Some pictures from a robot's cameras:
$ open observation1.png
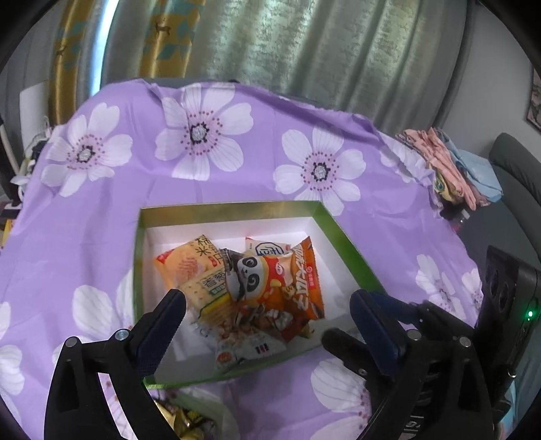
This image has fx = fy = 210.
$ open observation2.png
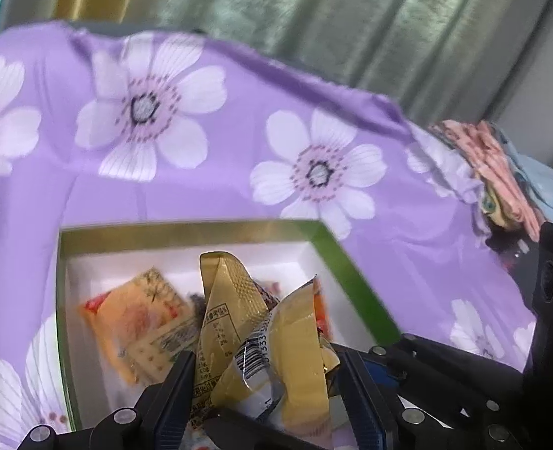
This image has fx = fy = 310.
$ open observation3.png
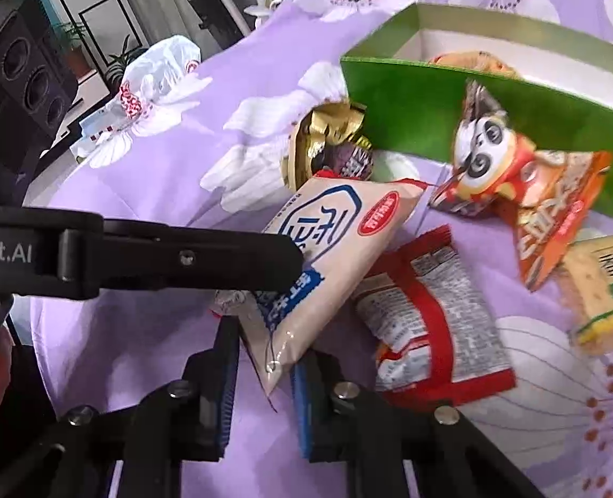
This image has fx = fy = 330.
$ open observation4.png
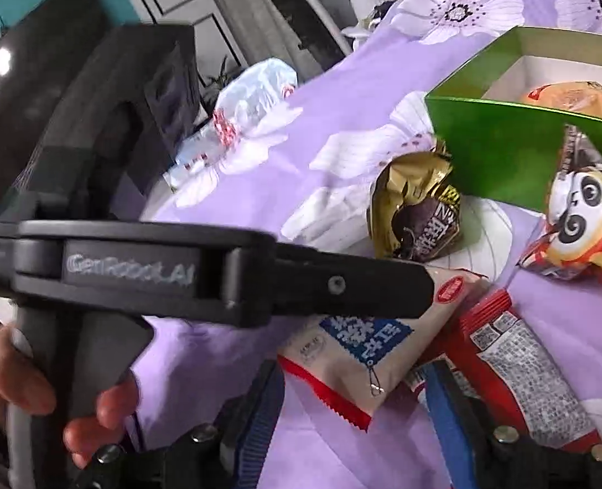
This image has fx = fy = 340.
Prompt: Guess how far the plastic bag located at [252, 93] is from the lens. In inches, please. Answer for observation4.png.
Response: 30.9in

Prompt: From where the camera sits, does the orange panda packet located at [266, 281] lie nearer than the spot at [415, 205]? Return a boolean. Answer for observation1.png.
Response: True

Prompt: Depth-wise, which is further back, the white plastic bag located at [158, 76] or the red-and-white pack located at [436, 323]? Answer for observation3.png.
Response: The white plastic bag

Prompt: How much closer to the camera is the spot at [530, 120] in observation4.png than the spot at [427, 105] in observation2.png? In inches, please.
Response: 37.4in

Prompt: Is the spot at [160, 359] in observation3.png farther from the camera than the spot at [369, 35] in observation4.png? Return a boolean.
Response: False

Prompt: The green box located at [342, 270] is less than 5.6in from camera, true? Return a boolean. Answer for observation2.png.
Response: False

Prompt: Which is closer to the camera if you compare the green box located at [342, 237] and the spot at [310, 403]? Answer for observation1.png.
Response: The spot at [310, 403]

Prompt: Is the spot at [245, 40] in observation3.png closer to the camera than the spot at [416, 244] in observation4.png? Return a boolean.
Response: False

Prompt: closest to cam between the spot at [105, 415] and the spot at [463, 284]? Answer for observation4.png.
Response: The spot at [105, 415]

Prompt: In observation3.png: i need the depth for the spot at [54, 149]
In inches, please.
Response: 59.8in

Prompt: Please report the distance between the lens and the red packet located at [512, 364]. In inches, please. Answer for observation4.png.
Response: 4.3in

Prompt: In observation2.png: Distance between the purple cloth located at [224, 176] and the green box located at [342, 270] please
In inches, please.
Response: 9.6in

